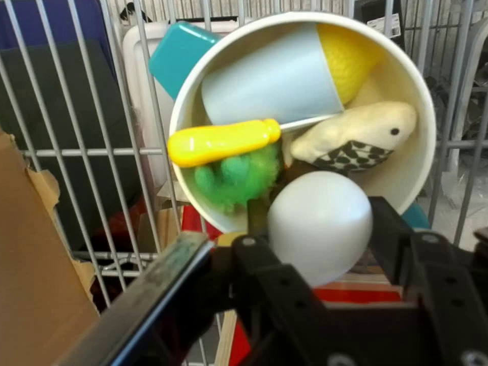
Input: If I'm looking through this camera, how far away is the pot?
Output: About 18.2 cm.
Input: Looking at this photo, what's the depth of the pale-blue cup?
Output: About 17.5 cm.
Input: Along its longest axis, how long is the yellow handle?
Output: About 5.5 cm.
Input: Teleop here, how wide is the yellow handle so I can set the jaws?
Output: About 1.5 cm.
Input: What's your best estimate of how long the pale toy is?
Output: About 5.7 cm.
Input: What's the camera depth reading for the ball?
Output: About 14.6 cm.
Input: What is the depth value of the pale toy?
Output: About 17.6 cm.
